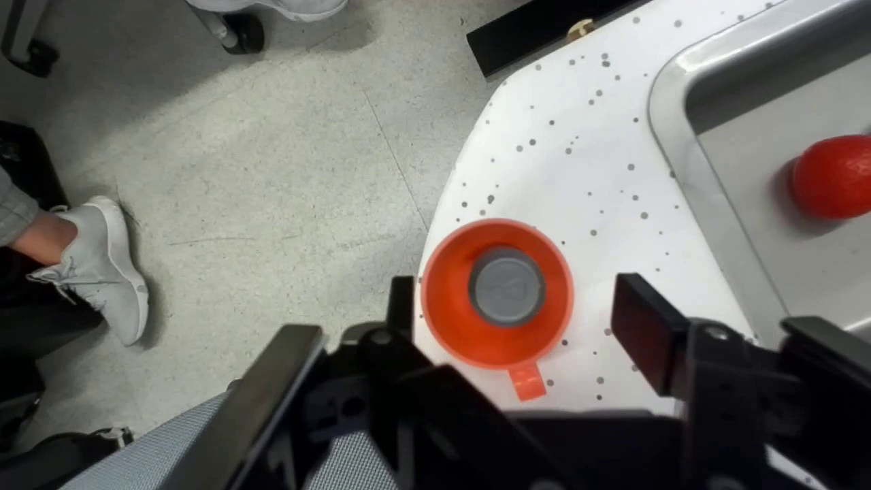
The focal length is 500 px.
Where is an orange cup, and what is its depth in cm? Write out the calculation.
Location: (444, 300)
Opposite edges: (463, 361), (545, 236)
Apparent size = sqrt((545 - 463)^2 + (361 - 236)^2) = 149 px
True size ≈ 5.5 cm
Distance = focal length * true size / apparent size = 500 * 5.5 / 149 = 18.5 cm
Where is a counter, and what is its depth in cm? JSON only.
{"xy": [578, 171], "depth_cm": 21.8}
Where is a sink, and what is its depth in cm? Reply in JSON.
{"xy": [708, 197], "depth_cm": 20.6}
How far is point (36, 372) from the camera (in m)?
0.883
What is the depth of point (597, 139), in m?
0.217
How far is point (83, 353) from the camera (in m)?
0.868
